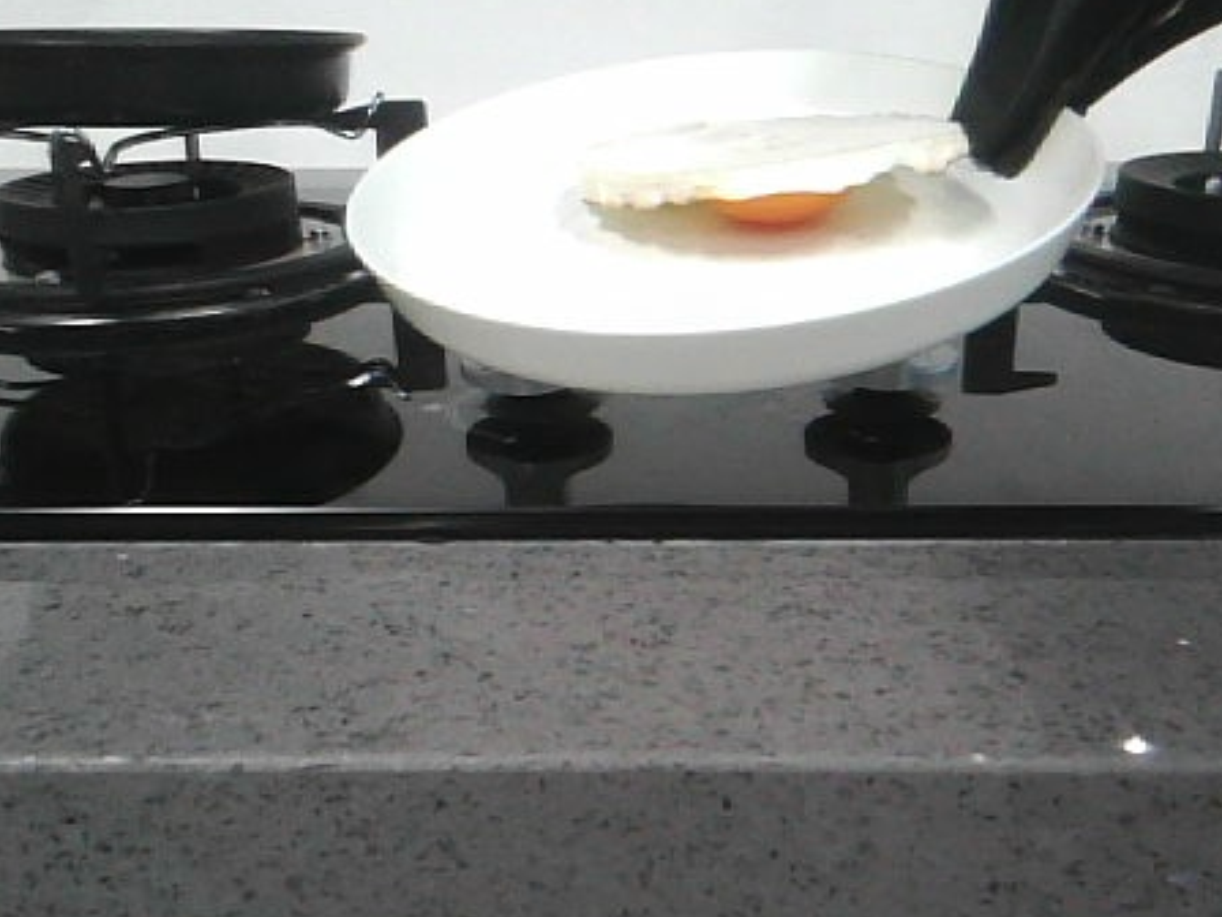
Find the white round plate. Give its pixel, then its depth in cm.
(470, 200), 37.6 cm
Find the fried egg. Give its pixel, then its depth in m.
(762, 170), 0.304 m
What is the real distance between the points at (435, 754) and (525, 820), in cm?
2.0
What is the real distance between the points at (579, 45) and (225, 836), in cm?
62.1
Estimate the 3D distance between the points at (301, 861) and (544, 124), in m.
0.242
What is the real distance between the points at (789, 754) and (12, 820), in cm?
13.8
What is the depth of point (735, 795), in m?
0.234
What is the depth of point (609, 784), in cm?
23.4
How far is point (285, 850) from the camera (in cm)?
24.1
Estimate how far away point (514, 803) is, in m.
0.236
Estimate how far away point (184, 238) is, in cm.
48.2
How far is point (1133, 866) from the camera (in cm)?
23.9
